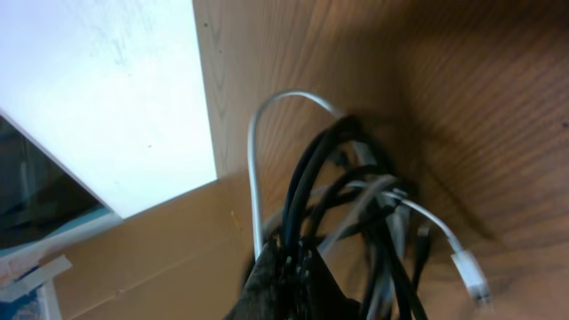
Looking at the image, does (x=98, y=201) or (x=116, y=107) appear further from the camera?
(x=98, y=201)

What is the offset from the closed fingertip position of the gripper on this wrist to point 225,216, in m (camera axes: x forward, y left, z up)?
(0.944, 0.203, -0.173)

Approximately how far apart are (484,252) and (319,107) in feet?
0.530

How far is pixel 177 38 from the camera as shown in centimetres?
54.5

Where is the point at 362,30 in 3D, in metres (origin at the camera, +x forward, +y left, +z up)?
(0.181, -0.051, 0.081)

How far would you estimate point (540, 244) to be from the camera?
0.135 metres

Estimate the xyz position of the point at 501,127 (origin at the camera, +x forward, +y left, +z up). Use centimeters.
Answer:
(13.0, -10.0, 1.4)

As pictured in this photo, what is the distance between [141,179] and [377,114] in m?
0.836

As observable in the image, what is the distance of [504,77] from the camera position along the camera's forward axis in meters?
0.121

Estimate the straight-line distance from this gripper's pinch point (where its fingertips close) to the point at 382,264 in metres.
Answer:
0.098

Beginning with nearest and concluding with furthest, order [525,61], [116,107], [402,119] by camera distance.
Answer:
[525,61], [402,119], [116,107]

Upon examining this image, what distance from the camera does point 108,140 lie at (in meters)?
0.677

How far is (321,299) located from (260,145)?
1.319 feet

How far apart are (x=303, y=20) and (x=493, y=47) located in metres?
0.147

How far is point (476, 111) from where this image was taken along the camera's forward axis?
0.449 ft

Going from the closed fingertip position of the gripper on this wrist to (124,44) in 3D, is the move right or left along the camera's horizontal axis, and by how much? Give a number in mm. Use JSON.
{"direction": "left", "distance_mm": 278}

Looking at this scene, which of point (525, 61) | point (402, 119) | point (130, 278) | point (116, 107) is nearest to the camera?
point (525, 61)

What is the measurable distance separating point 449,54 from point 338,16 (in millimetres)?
85

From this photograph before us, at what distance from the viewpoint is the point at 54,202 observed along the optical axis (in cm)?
86.6

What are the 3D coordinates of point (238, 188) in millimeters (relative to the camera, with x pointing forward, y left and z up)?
(757, 113, -77)

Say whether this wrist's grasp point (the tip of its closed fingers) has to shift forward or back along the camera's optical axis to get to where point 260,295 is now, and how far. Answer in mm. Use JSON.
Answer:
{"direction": "back", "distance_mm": 31}

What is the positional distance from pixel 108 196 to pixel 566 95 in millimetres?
994

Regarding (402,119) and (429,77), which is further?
(402,119)

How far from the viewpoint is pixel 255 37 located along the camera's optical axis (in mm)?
323

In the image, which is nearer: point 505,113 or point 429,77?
point 505,113

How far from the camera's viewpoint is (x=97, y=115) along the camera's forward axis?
23.74 inches

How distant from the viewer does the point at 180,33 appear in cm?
53.8
